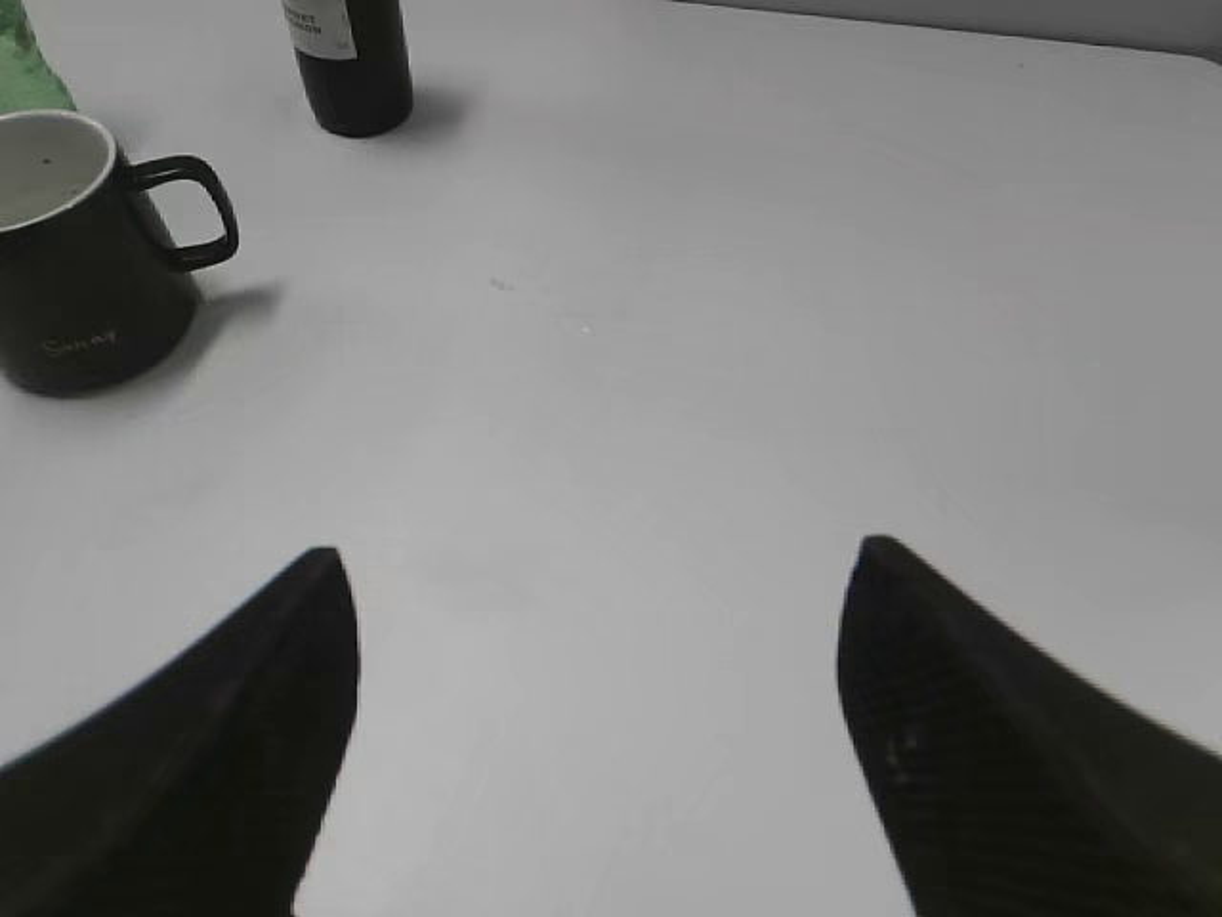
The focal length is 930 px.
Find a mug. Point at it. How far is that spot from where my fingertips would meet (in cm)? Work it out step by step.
Where the fingertips would meet: at (606, 621), depth ≈ 12.1 cm
Mug: at (86, 256), depth ≈ 36.2 cm
Forward = object depth - fingertip depth = 36.2 - 12.1 = 24.1 cm
Right of the fingertips ≈ -20.1 cm
Down from the fingertips ≈ -9.0 cm
Straight-line distance = sqrt(forward^2 + right^2 + down^2) = sqrt(24.1^2 + (-20.1)^2 + (-9.0)^2) = 32.6 cm
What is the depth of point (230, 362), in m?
0.422
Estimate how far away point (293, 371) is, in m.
0.419
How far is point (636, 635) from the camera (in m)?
0.340
